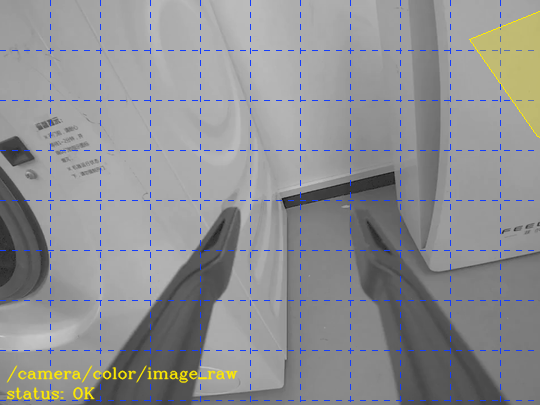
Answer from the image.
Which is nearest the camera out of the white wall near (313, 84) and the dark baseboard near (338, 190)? white wall
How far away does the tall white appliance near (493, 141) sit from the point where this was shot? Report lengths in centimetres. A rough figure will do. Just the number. 34
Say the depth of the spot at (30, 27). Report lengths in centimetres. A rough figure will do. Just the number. 17
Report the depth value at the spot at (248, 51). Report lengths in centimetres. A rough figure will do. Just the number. 64
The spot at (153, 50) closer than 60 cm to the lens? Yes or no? Yes.
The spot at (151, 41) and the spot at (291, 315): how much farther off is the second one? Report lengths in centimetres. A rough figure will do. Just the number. 29
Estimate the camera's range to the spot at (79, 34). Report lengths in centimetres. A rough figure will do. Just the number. 20
